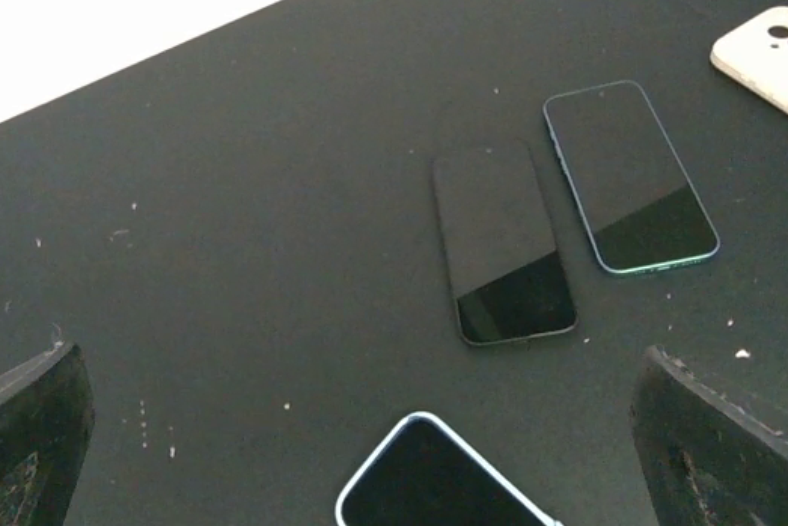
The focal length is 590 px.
### Seen through the back of a slide of this image, which side holds the teal-edged phone seen at x=629, y=177, right or left?
left

### Shifting my gaze from the teal-edged phone seen at x=629, y=177 to the bare black slab phone seen at x=502, y=244 in this shot, do my eyes move left or right?
left

